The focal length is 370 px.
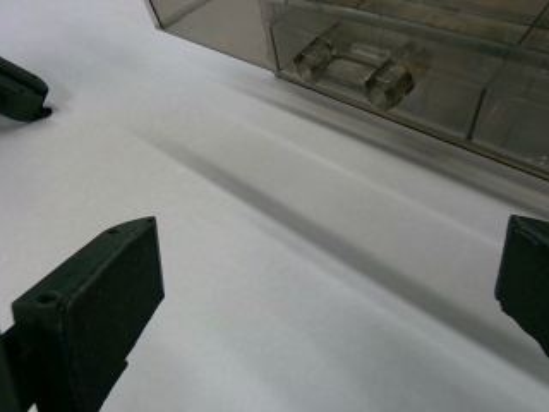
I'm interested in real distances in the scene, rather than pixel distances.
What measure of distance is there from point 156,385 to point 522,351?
0.131 metres

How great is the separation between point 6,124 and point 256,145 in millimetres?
185

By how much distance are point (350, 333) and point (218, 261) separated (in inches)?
2.57

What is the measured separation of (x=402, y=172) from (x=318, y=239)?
0.191 ft

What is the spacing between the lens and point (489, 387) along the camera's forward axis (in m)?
0.120

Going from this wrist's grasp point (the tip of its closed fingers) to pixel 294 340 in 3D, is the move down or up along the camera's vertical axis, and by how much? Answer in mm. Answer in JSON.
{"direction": "down", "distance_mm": 45}

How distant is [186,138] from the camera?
22.9 centimetres

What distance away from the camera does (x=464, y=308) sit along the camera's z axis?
0.454ft

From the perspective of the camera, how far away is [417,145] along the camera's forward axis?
7.77 inches

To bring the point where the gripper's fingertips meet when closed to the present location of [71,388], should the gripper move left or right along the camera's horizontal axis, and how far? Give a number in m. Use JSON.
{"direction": "left", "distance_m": 0.048}

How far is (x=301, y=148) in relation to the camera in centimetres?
20.8

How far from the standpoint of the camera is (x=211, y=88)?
0.852 feet

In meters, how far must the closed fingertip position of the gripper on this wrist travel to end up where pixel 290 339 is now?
0.054

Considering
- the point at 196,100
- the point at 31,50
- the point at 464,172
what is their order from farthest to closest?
the point at 31,50
the point at 196,100
the point at 464,172

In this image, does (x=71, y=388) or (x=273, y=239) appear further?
(x=273, y=239)

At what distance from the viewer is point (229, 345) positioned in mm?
144

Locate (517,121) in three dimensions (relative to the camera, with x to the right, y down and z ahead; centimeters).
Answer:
(11.1, -3.9, 16.3)

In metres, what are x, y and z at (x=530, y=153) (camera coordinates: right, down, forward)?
(0.120, -0.025, 0.168)

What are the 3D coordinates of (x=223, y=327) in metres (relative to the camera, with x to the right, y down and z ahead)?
(-0.020, 0.048, 0.149)

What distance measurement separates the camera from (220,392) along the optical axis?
0.437 feet

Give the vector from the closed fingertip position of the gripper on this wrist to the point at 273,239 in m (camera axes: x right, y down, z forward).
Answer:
(-0.015, 0.009, 0.060)

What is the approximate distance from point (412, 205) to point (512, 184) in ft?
0.163

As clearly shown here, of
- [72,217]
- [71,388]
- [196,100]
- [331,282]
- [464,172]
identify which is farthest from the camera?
[196,100]

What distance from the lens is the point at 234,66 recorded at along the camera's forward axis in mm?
275

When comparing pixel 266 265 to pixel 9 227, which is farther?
pixel 9 227

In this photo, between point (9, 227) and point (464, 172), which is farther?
point (9, 227)

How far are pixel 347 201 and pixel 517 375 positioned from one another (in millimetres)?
95
